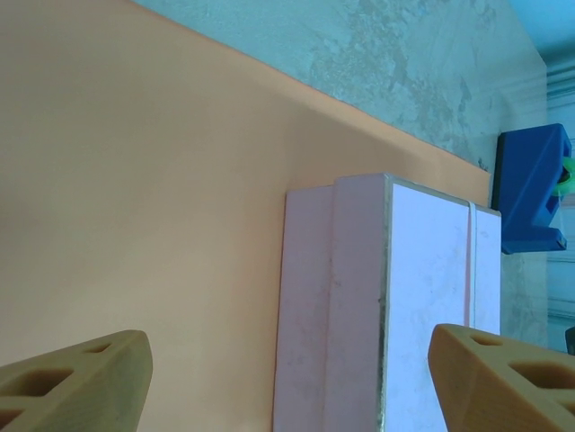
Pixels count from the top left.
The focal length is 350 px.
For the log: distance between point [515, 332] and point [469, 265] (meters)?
0.39
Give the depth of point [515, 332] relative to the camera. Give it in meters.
0.48
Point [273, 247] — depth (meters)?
0.20
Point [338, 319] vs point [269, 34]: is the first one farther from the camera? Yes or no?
no
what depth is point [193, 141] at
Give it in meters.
0.17
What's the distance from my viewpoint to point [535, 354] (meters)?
0.07
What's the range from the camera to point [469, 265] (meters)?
0.19
